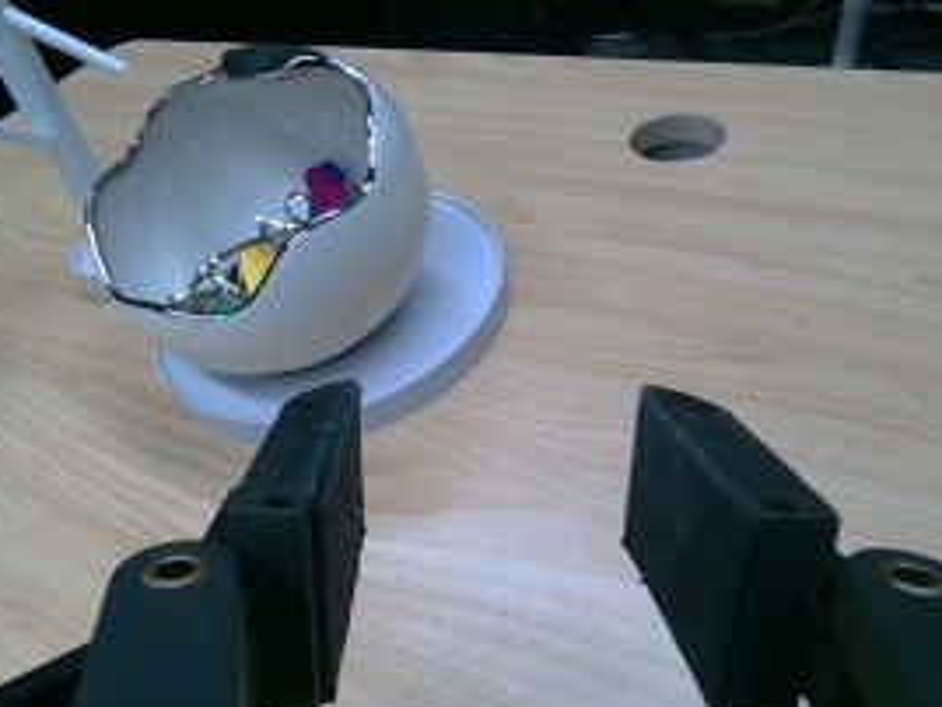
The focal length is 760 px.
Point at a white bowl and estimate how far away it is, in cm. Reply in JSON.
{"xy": [281, 113], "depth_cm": 33.1}
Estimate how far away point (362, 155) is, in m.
0.34
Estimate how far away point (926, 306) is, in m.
0.29
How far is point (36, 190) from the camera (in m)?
0.53
